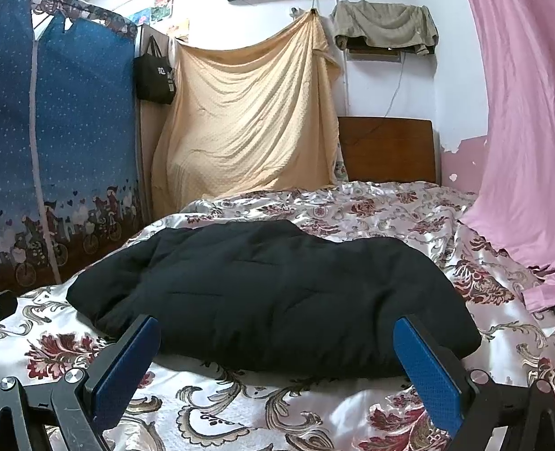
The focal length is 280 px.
[INFO] measured distance the wooden headboard at x=387, y=149 to pixel x=324, y=282: 178cm
[INFO] pixel x=324, y=282 vs pixel x=113, y=392 depth delta: 23cm
[INFO] deeper of pixel x=497, y=236 and pixel x=425, y=62: pixel x=425, y=62
[INFO] estimated depth of the wooden headboard at x=387, y=149: 180cm
[INFO] range to pixel x=235, y=126: 164cm
